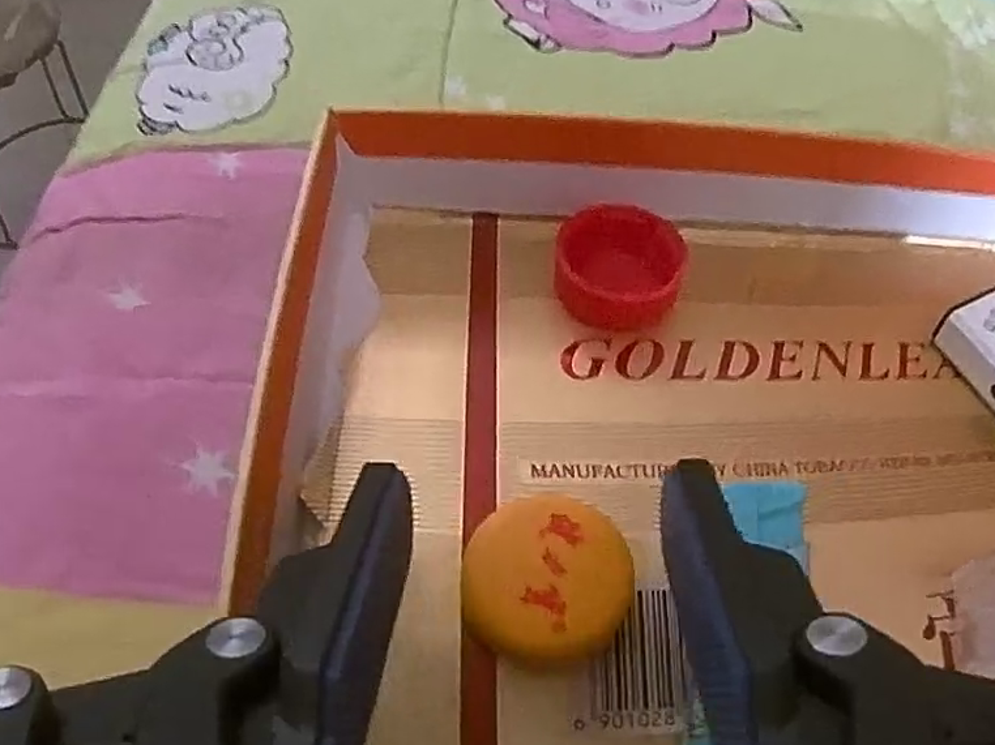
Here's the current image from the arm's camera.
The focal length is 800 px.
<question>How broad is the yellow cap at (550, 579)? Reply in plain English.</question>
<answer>In reality, the yellow cap at (550, 579) is 2.9 cm wide.</answer>
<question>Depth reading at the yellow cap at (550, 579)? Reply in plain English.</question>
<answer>The estimated depth of the yellow cap at (550, 579) from the camera is 12.6 cm.</answer>
